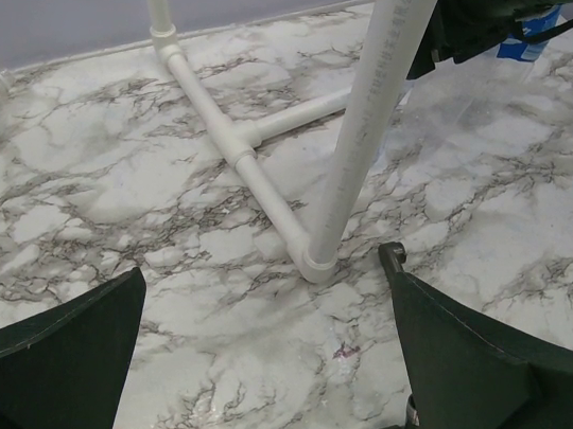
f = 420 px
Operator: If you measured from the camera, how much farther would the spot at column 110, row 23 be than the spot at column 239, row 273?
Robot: The spot at column 110, row 23 sits 15 cm further back.
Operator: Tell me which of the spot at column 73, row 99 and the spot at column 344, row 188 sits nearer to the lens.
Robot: Should be the spot at column 344, row 188.
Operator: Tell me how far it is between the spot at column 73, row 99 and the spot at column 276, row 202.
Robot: My estimate is 32 cm.
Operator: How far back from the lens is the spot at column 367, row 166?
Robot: Roughly 27 cm from the viewpoint.
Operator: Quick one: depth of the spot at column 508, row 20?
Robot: The camera is 29 cm from the spot at column 508, row 20.
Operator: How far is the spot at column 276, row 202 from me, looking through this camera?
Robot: Around 45 cm.
